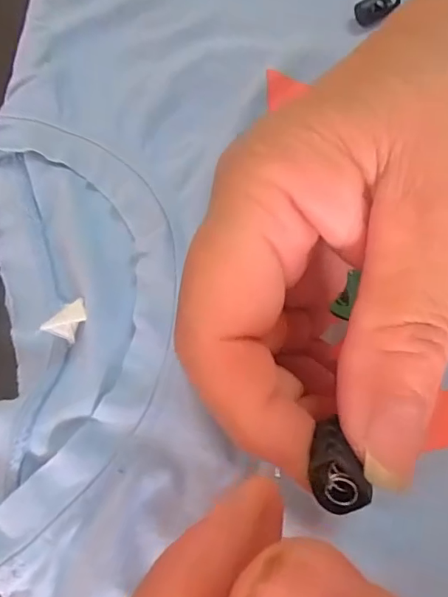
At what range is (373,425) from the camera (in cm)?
10.0

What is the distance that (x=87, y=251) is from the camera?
203 millimetres

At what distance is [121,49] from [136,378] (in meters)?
0.149

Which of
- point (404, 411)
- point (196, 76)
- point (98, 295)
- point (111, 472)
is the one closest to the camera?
point (404, 411)

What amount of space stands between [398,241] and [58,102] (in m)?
0.172

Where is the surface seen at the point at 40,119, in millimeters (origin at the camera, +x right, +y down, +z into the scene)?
(-75, -74, 217)

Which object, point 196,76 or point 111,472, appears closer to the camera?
point 111,472

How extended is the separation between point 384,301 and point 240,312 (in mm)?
29

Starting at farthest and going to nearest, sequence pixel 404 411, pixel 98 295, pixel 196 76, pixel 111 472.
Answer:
pixel 196 76 → pixel 98 295 → pixel 111 472 → pixel 404 411

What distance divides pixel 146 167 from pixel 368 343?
0.139 metres

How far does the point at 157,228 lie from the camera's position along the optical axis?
20.0cm

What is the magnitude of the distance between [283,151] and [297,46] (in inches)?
5.53

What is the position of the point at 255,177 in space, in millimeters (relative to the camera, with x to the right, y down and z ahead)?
(7, -24, 104)

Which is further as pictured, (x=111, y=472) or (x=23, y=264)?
(x=23, y=264)

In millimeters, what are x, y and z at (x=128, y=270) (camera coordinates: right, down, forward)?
(-36, -11, 198)

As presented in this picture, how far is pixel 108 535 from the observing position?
163 mm

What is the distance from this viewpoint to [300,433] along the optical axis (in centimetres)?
10.5

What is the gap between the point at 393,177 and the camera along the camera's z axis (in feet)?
0.338

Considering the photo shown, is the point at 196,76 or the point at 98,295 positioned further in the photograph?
the point at 196,76

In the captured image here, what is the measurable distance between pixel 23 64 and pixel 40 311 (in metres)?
0.108

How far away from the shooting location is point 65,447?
0.171m

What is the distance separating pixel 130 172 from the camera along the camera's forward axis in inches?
8.33

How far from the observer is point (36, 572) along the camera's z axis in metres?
0.164
